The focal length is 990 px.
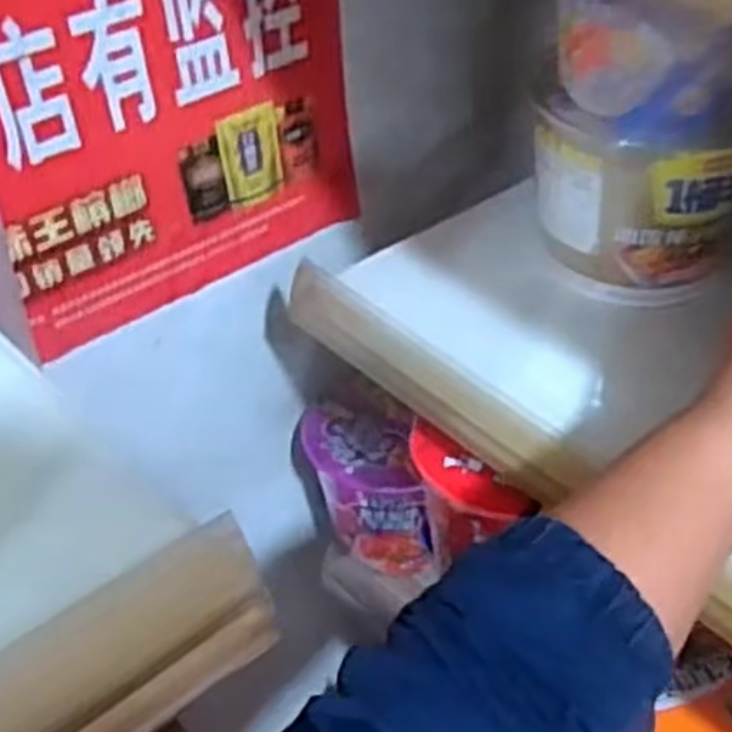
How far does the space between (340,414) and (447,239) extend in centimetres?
17.0

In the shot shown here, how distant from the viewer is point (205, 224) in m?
0.608

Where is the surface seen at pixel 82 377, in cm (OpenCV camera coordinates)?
(-16.2, 0.9, 59.2)

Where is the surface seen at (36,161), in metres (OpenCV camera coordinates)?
(-0.162, -0.100, 0.521)

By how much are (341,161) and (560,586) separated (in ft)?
1.279

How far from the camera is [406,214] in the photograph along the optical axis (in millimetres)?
730

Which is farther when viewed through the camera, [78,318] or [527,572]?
[78,318]

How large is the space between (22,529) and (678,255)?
1.340 ft

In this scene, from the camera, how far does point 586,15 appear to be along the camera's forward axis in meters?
0.503

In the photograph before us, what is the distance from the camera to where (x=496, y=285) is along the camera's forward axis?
1.932 feet

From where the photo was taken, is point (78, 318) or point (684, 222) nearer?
point (684, 222)

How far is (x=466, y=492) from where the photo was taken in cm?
51.6

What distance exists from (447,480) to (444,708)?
22.6 centimetres

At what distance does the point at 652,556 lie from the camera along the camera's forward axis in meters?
0.333

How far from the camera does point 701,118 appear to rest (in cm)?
50.2

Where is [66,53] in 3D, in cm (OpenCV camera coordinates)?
(-14.2, -14.9, 50.9)

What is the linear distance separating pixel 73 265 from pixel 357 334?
6.24 inches

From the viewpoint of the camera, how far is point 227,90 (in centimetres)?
57.5

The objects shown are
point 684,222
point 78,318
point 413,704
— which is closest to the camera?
point 413,704

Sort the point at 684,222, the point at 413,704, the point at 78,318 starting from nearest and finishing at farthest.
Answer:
the point at 413,704 < the point at 684,222 < the point at 78,318

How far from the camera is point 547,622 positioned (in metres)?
0.314

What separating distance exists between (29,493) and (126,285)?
0.362 metres
